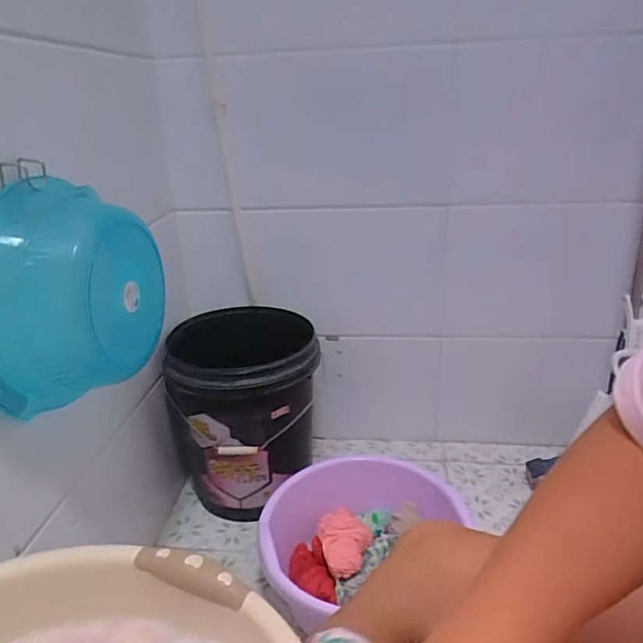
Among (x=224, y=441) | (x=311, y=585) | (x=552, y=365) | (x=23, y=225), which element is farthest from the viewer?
(x=552, y=365)

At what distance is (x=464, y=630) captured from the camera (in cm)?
29.1

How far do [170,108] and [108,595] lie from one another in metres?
0.956

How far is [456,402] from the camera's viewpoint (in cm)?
142.9

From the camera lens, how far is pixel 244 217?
3.975 ft

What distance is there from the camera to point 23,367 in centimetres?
59.7

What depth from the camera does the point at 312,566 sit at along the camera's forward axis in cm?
92.5

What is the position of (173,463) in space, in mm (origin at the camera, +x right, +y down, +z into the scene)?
(-330, 318, 1173)

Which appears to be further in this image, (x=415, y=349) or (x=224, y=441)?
(x=415, y=349)

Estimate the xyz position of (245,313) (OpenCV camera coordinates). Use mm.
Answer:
(-177, -19, 1219)

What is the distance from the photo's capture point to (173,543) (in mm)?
1062

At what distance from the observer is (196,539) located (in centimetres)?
105.8

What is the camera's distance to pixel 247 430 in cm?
102.8

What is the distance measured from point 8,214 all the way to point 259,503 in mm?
740

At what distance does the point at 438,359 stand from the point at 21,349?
971 mm

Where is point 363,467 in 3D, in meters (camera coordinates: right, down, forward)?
(0.080, 0.282, 1.011)

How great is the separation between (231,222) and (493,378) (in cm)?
78.7

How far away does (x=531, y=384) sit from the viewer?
1421 millimetres

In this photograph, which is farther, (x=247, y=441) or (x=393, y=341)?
(x=393, y=341)

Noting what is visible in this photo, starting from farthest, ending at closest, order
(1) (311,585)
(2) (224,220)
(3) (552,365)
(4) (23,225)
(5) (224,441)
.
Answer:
1. (3) (552,365)
2. (2) (224,220)
3. (5) (224,441)
4. (1) (311,585)
5. (4) (23,225)

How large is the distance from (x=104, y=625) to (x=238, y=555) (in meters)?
0.554

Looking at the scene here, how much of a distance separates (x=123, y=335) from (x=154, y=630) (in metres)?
0.338

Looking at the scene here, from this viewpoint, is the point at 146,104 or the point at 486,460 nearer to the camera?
the point at 146,104
